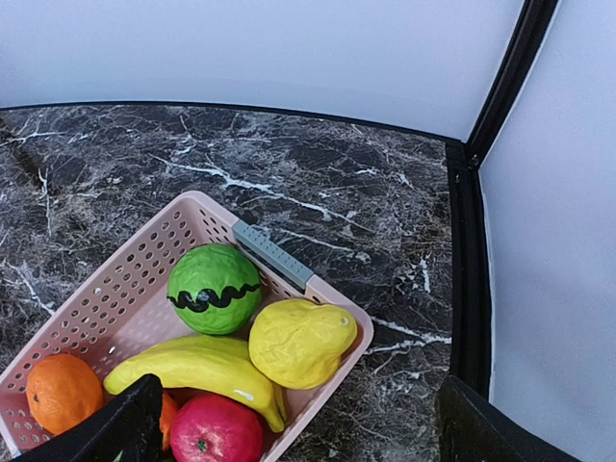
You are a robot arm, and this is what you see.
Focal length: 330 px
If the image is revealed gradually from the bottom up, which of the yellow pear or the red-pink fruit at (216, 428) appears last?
the yellow pear
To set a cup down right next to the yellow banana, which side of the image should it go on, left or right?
left
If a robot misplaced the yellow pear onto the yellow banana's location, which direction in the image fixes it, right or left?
right
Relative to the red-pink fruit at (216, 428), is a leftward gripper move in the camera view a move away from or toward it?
toward
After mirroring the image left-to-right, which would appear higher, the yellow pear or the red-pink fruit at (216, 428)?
the yellow pear
